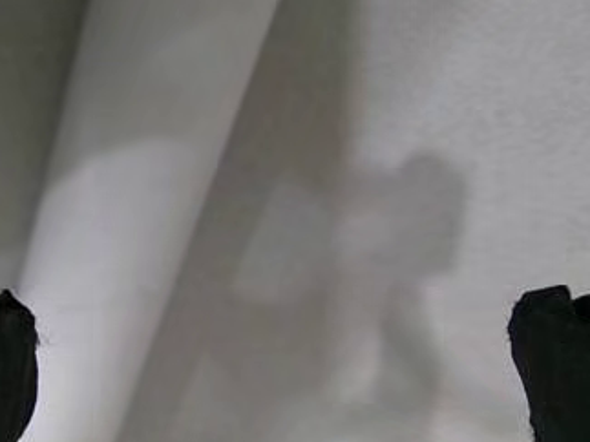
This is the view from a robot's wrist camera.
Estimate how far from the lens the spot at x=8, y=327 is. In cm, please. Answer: 9.1 cm.
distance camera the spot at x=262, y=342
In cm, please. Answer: 19.2 cm.
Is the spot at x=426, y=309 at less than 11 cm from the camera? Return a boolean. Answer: False
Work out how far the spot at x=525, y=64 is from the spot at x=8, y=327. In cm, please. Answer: 12.7 cm.
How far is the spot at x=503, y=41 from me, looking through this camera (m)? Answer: 0.168 m.
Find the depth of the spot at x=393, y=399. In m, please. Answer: 0.207 m.
